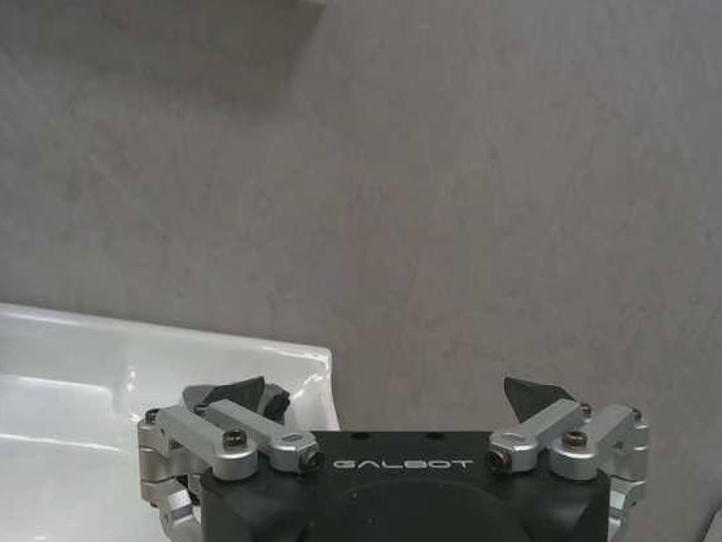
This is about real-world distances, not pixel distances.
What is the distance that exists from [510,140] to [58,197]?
0.488 metres

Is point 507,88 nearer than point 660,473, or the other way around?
point 507,88

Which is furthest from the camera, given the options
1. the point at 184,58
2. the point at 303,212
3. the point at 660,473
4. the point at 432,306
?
the point at 660,473

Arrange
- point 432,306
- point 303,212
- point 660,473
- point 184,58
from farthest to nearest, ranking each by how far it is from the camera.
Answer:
point 660,473 > point 432,306 > point 303,212 > point 184,58

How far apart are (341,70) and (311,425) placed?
366 mm

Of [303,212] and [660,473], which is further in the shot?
[660,473]

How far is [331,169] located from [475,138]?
6.64 inches

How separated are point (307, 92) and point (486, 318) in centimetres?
34.6

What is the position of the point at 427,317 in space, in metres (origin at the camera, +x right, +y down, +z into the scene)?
(0.082, 0.057, 0.623)

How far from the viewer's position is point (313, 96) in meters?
0.526

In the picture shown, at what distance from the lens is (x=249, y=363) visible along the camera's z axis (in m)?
0.551

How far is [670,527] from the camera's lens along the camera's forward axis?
2.606 ft

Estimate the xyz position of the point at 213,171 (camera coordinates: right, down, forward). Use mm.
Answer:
(-155, -104, 526)

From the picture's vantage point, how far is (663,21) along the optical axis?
573 millimetres

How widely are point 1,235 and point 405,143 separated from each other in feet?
1.403

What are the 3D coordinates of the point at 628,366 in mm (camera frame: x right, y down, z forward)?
(372, 133, 696)

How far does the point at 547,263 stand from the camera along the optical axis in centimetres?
63.1

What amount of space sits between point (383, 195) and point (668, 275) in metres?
0.409

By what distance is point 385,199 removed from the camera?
0.572 meters

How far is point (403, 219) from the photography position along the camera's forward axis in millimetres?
583

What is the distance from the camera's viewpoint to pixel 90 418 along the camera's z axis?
1.577 feet

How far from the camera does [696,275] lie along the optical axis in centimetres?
67.5

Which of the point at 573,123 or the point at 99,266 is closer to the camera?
the point at 99,266
